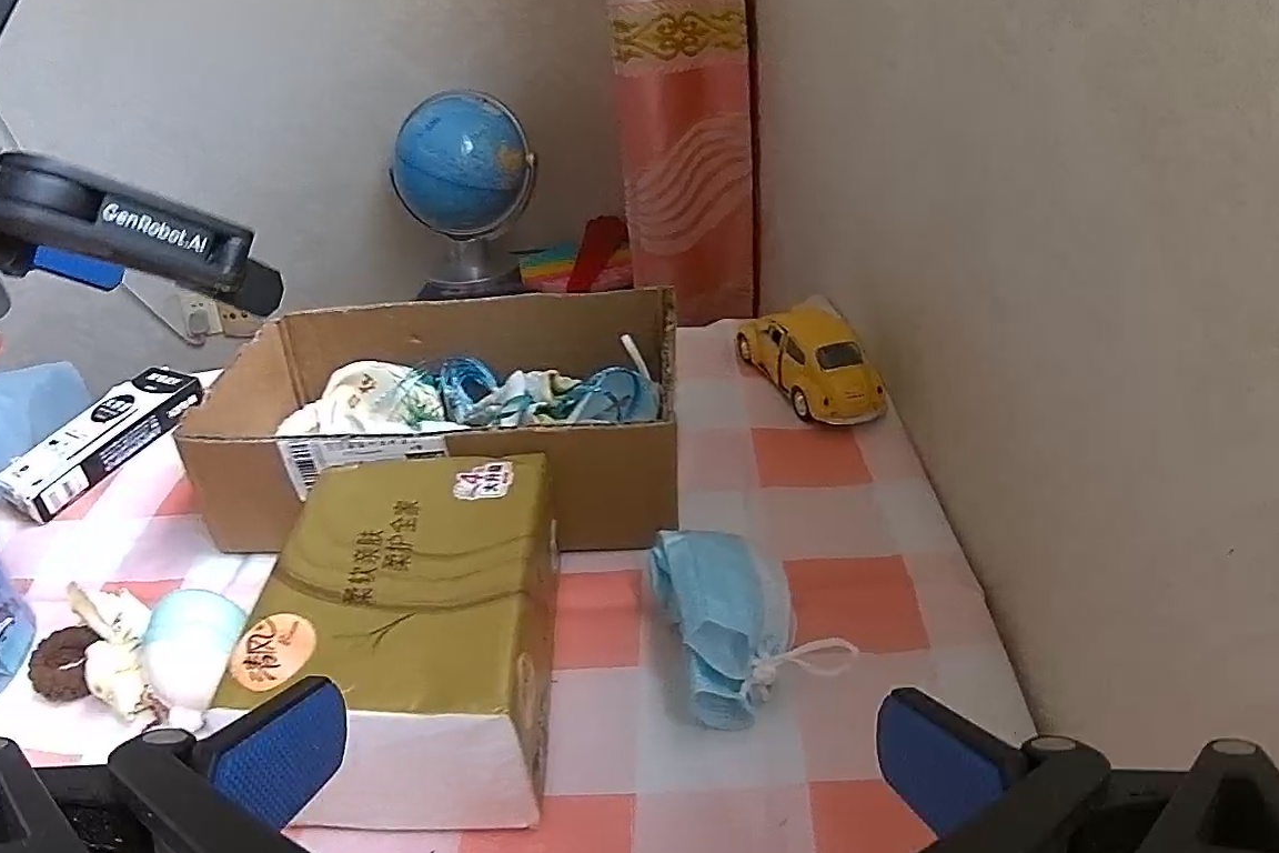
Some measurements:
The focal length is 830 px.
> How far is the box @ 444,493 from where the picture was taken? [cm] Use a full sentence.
From where the picture was taken, the box @ 444,493 is about 29.8 centimeters away.
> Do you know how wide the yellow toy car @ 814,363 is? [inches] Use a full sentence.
For the yellow toy car @ 814,363, the width is 2.1 inches.
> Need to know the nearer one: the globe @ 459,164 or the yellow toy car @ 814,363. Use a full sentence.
In the comparison between the globe @ 459,164 and the yellow toy car @ 814,363, the closer to the camera is the yellow toy car.
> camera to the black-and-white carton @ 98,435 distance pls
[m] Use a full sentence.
From where the picture was taken, the black-and-white carton @ 98,435 is about 0.466 meters away.
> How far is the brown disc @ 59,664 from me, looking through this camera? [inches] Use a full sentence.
Seen from the camera, the brown disc @ 59,664 lies at a depth of 12.0 inches.
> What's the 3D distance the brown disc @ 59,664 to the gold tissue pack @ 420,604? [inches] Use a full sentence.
The vector from the brown disc @ 59,664 to the gold tissue pack @ 420,604 has a length of 7.9 inches.
